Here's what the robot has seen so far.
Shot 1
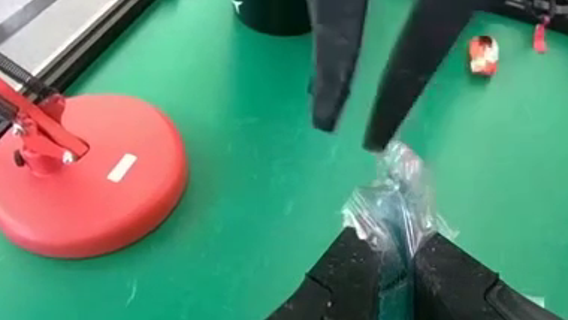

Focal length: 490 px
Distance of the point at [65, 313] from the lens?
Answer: approximately 35.2 cm
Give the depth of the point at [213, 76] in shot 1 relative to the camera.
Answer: approximately 49.9 cm
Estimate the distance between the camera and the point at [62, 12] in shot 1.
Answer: approximately 187.7 cm
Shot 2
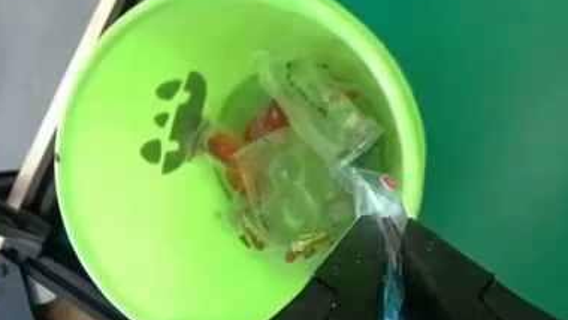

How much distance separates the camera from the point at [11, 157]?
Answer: approximately 135.7 cm
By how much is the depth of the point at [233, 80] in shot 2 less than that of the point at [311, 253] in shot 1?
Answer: 8.6 cm
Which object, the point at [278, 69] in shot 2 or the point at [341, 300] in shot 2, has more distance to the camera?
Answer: the point at [278, 69] in shot 2
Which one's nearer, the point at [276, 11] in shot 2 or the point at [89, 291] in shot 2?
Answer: the point at [276, 11] in shot 2
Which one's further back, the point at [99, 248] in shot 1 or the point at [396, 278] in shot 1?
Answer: the point at [99, 248] in shot 1
